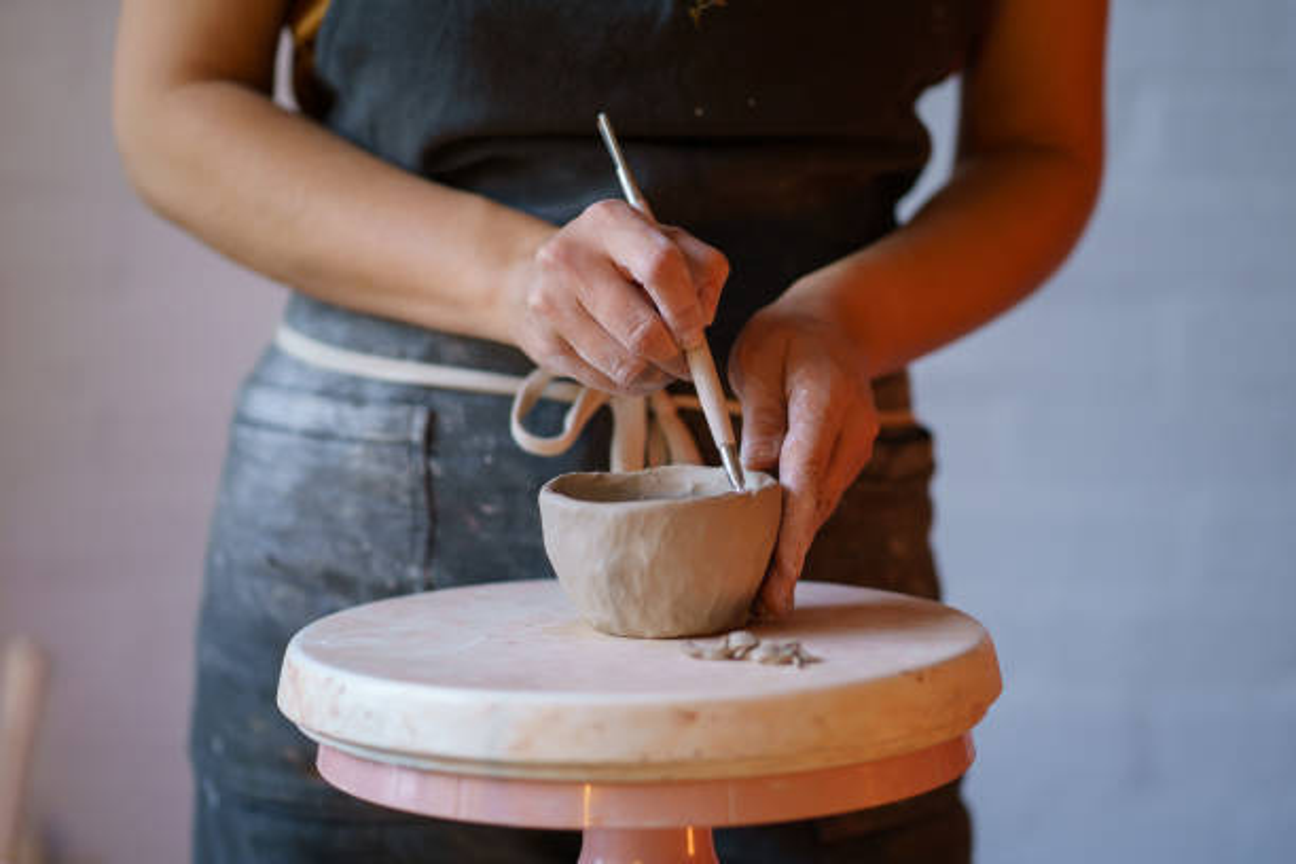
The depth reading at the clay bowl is 95 centimetres.
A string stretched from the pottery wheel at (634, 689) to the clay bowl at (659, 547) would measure 10 centimetres.
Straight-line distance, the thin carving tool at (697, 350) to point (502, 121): 23 centimetres.
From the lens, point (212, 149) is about 114 centimetres away.
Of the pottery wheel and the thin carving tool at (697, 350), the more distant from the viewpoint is the thin carving tool.
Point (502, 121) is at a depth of 116 centimetres.
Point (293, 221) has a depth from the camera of 113 centimetres.
